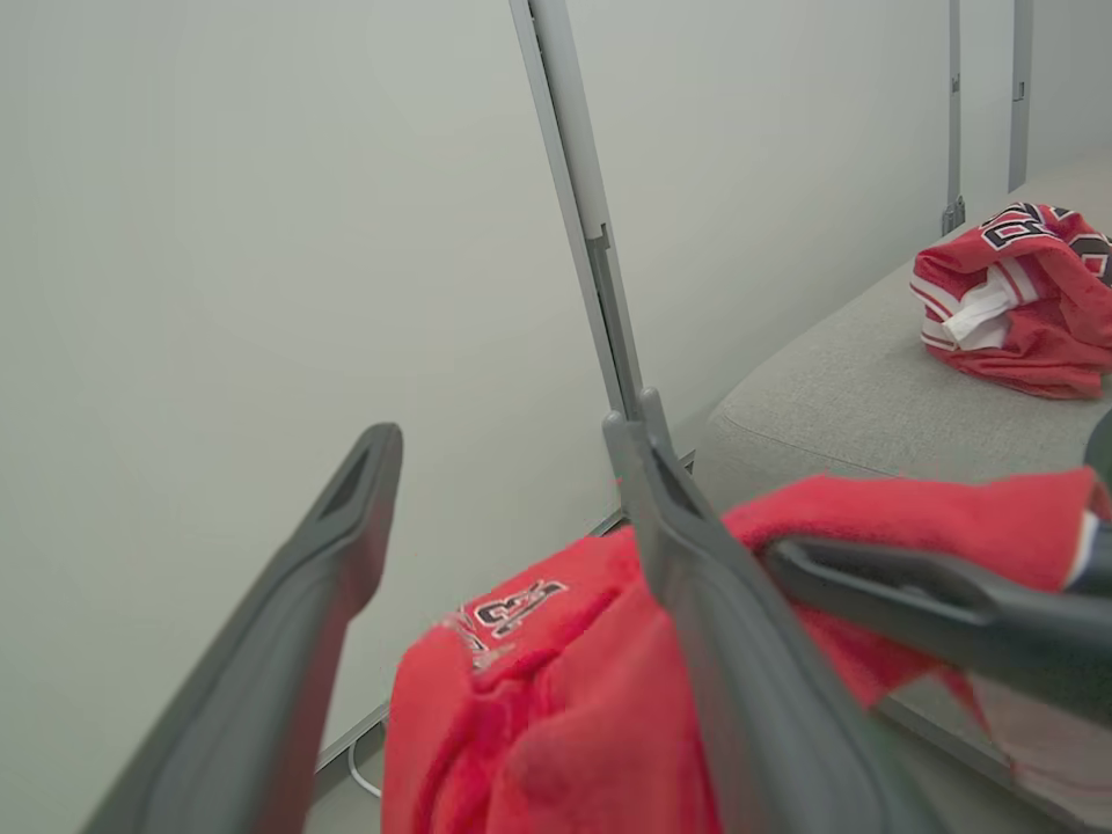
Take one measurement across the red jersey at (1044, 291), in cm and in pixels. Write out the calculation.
Physical size ≈ 14.4 cm
Endpoints: (1013, 388), (1071, 209)
Apparent size = √((1071 - 1013)² + (388 - 209)²) = 188 px
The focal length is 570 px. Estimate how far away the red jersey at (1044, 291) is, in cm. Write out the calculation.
Depth = focal length · physical size / apparent size = 570 · 14.4 / 188 = 43.7 cm
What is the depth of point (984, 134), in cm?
121.6
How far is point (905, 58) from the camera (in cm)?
110.9
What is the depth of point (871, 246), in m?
1.188
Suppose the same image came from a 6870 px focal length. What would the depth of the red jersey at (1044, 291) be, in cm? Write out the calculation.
Depth = focal length · physical size / apparent size = 6870 · 14.4 / 188 = 526.2 cm
